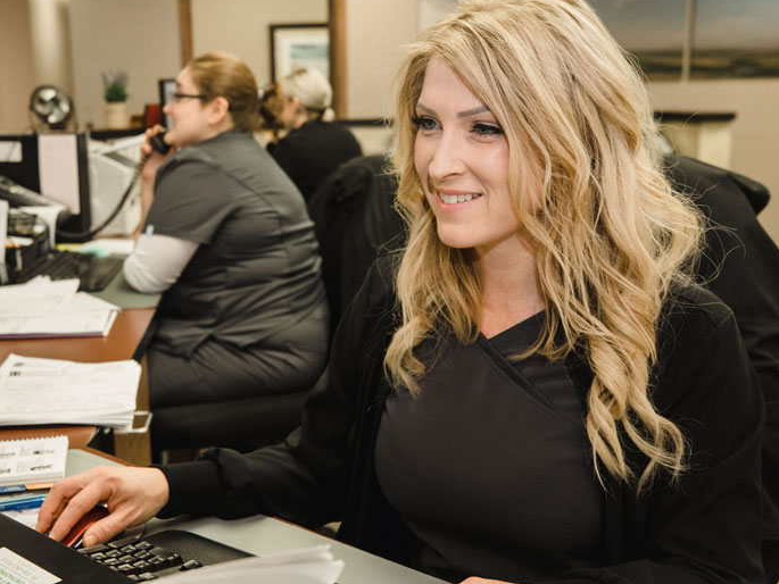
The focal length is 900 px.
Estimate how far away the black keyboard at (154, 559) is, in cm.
101.7
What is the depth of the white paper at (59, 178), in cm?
365.2
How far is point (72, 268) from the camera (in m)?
2.988
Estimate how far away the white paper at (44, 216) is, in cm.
329.7
